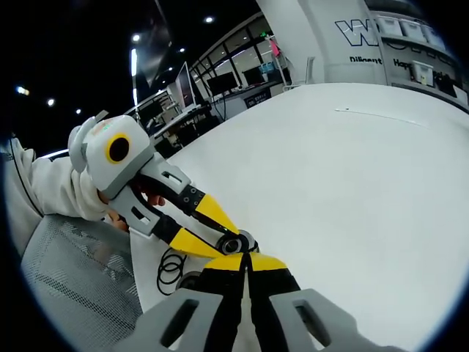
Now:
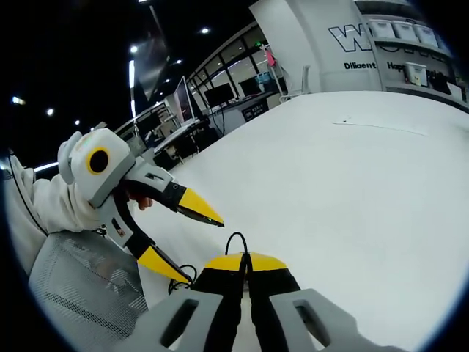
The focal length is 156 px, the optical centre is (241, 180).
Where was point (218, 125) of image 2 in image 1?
[220, 112]
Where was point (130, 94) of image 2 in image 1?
[132, 82]
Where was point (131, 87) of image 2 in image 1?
[133, 75]
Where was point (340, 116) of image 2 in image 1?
[343, 105]
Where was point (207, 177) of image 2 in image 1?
[206, 162]
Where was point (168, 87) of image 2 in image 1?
[171, 76]
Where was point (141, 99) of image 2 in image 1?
[143, 87]
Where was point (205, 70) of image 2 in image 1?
[209, 58]
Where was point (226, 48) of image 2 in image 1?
[231, 38]
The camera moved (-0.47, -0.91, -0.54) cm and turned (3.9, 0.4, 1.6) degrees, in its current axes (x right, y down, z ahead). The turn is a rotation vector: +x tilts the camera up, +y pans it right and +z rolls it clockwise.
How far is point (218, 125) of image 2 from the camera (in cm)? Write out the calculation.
Match in image 1: (220, 112)
Lens distortion: too large to triangulate
Depth ≈ 235.1 cm
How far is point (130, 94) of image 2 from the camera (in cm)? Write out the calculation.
Match in image 1: (132, 82)
Lens distortion: too large to triangulate
Depth ≈ 306.2 cm
